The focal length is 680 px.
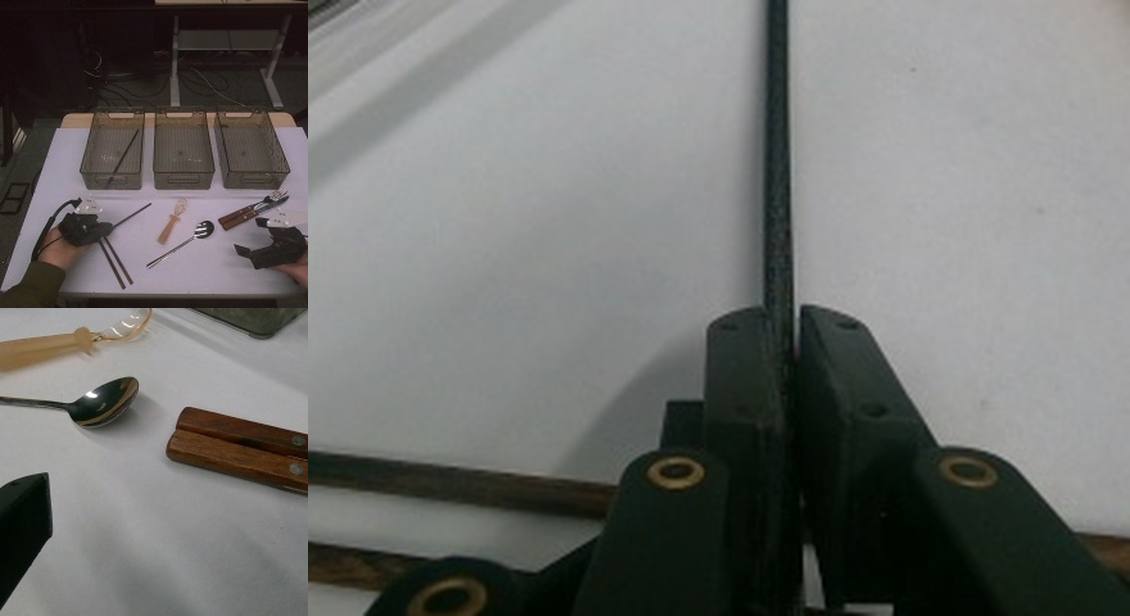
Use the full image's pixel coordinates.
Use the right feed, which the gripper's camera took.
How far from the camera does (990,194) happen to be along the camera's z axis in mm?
133

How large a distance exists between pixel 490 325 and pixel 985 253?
92 millimetres

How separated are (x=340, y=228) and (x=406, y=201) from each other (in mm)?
12

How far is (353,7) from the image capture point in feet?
0.464

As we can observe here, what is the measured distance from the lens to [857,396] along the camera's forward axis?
7.9 centimetres

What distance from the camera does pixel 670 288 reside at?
122 mm

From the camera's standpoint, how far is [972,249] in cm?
12.8

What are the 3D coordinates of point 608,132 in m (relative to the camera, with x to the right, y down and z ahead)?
(-0.022, -0.035, 0.134)

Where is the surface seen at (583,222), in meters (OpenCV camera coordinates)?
(-0.025, -0.016, 0.126)

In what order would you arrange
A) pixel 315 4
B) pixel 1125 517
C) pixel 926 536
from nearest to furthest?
1. pixel 926 536
2. pixel 1125 517
3. pixel 315 4

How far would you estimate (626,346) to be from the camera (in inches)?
4.64

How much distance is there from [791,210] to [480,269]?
0.058m

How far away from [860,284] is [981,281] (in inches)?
0.91

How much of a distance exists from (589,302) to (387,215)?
42 mm

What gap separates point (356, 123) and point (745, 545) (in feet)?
0.366

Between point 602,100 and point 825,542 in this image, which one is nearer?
point 825,542

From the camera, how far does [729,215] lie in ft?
0.421

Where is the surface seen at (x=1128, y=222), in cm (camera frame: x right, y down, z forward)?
(8.1, -1.7, 13.2)

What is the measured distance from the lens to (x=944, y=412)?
0.116 metres

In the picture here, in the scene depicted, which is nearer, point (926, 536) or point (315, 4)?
point (926, 536)

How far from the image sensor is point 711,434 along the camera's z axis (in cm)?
7.7

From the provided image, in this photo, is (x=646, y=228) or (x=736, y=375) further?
(x=646, y=228)

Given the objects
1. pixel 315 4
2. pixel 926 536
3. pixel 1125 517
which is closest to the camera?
pixel 926 536
